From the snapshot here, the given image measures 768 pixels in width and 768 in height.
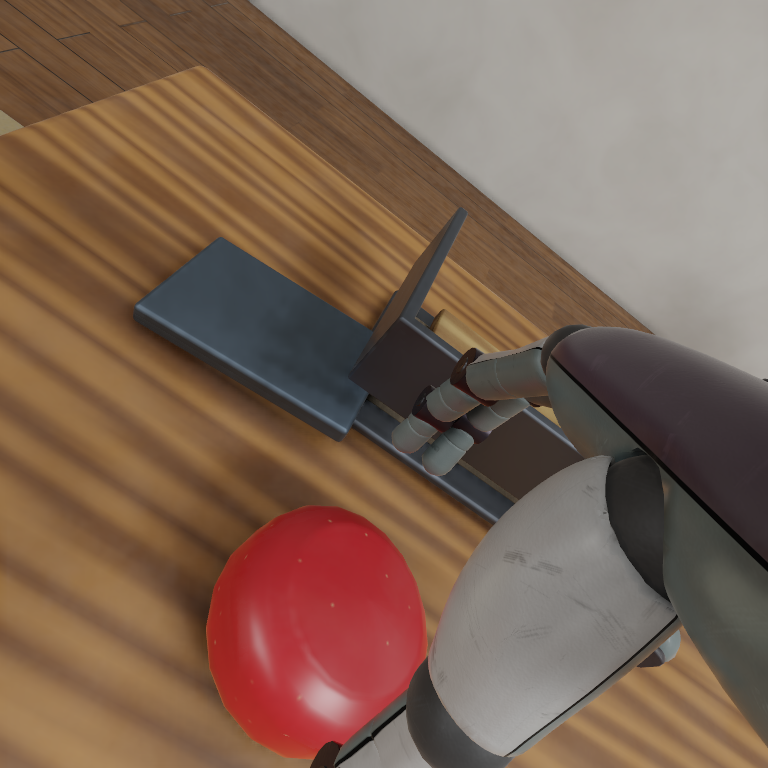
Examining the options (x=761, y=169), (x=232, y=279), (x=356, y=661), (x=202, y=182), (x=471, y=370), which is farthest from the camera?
(x=761, y=169)

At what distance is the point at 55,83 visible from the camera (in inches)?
53.91

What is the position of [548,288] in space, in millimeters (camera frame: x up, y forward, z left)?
(413, 2234, -711)

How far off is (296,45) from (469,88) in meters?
0.767

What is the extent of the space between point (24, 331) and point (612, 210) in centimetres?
244.4

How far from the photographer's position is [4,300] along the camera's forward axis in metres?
0.265

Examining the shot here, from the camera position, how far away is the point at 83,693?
201mm

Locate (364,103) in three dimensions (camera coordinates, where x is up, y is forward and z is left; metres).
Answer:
(1.226, 2.258, 0.085)

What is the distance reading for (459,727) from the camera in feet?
0.298

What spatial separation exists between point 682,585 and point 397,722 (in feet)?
0.218

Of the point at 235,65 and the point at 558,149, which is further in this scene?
the point at 558,149

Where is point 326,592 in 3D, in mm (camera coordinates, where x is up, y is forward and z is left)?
(-82, 204, 23)

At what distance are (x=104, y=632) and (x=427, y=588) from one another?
6.63 inches

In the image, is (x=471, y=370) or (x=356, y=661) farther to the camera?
(x=356, y=661)

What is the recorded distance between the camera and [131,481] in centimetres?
25.0

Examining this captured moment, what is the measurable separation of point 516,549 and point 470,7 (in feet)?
7.888

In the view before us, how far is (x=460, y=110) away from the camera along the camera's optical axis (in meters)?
2.208

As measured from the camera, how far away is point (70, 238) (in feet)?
0.997

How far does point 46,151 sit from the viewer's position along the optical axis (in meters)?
0.328

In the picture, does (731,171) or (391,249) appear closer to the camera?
(391,249)

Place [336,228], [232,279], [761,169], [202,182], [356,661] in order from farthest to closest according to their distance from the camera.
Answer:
[761,169], [336,228], [202,182], [232,279], [356,661]

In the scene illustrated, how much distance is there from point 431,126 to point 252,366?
2307 millimetres

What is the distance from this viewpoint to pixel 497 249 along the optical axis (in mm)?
2180
